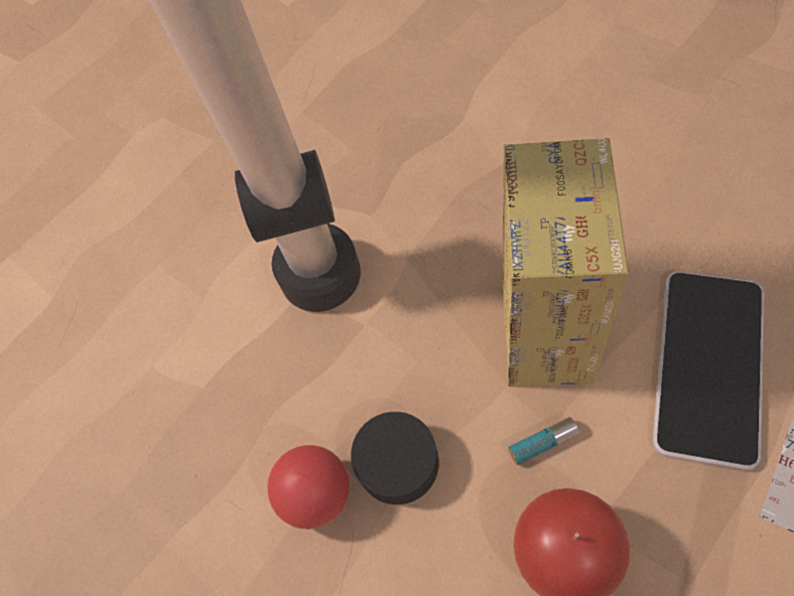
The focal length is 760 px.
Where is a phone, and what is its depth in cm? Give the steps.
Position in the image: (711, 372)
Opposite edges: (658, 366), (762, 375)
Size in the image = sqrt((762 - 658)^2 + (375 - 366)^2) = 104 px
Real size ≈ 7.2 cm
Distance from the camera = focal length * real size / size in the image = 760 * 7.2 / 104 = 52.6 cm
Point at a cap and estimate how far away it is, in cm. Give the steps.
Position in the image: (395, 458)
Opposite edges: (380, 415), (409, 501)
Size in the image = sqrt((409 - 380)^2 + (501 - 415)^2) = 91 px
Real size ≈ 6.3 cm
Distance from the camera = focal length * real size / size in the image = 760 * 6.3 / 91 = 52.6 cm
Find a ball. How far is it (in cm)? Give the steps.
Position in the image: (308, 487)
Opposite edges: (308, 445), (308, 528)
Size in the image = 528 - 445 = 83 px
Real size ≈ 5.5 cm
Distance from the camera = focal length * real size / size in the image = 760 * 5.5 / 83 = 50.4 cm
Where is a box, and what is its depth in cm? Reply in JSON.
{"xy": [560, 259], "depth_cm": 42.2}
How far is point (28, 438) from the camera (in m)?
0.60
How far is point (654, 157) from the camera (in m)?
0.65
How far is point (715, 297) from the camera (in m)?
0.58
